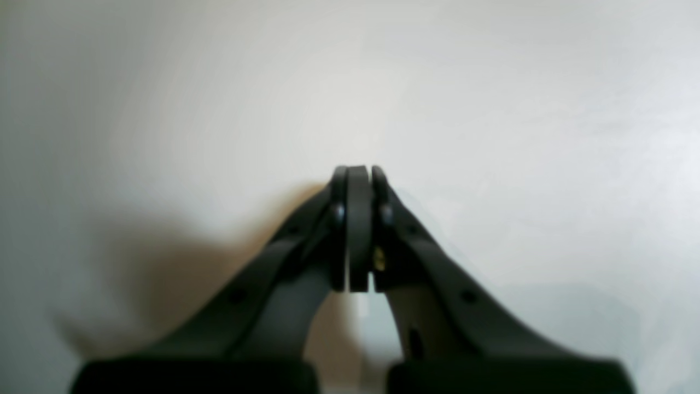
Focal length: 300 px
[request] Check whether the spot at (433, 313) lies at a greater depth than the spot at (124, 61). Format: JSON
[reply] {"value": false}
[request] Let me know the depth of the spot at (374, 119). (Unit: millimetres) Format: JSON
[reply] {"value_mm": 145}
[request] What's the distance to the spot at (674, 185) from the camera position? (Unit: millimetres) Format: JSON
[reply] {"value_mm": 104}
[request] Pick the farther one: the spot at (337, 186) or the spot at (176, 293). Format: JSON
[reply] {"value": "spot at (176, 293)"}
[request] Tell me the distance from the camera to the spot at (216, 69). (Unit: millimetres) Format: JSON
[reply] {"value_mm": 180}
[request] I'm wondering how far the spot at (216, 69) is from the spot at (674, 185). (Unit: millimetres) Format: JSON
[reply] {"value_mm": 225}
